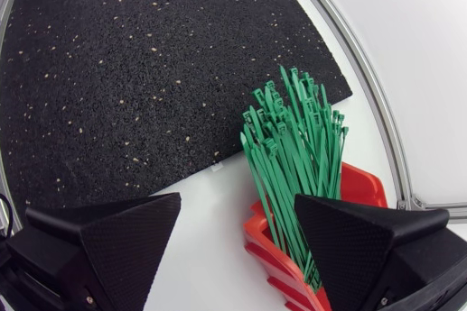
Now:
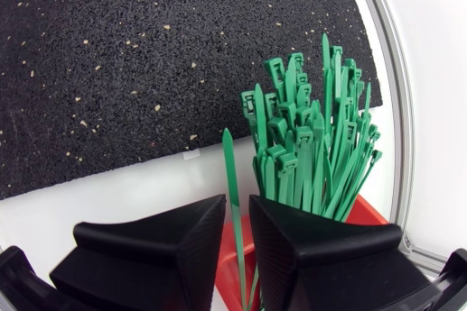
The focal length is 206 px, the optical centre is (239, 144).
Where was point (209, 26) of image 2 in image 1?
[206, 75]
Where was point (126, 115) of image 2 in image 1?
[167, 148]
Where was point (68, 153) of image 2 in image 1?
[127, 184]
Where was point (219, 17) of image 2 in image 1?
[211, 66]
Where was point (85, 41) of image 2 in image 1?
[121, 101]
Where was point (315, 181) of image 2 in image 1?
[302, 156]
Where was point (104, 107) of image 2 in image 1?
[149, 145]
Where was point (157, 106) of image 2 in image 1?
[187, 138]
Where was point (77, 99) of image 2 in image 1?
[126, 143]
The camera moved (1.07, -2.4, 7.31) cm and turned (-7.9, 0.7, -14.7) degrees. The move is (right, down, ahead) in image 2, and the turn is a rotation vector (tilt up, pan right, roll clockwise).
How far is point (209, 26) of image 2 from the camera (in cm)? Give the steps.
Same point in image 1: (206, 75)
Lens distortion: too large to triangulate
Estimated depth ≈ 16.2 cm
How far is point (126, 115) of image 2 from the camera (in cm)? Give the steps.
Same point in image 1: (167, 148)
Lens distortion: too large to triangulate
Estimated depth ≈ 14.2 cm
